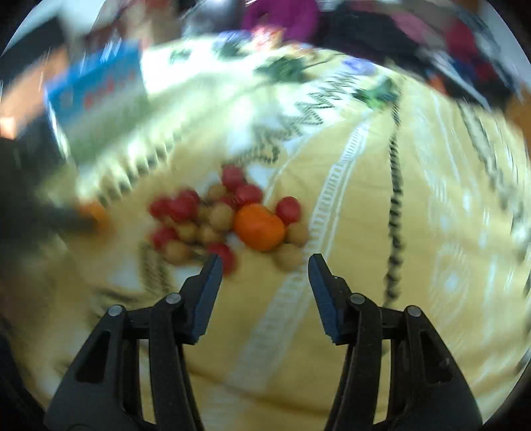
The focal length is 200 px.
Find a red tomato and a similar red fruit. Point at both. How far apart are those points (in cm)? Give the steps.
Red tomato: pixel (288, 207), depth ≈ 19.9 cm
Similar red fruit: pixel (233, 177), depth ≈ 22.4 cm
Gap in the image plane ≈ 6.7 cm
Depth gap = 22.4 - 19.9 = 2.5 cm
Distance = √(gap in the image plane² + depth gap²) = √(6.7² + 2.5²) = 7.2 cm
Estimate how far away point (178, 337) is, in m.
0.060
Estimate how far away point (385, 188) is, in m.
0.234
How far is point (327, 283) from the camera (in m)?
0.086
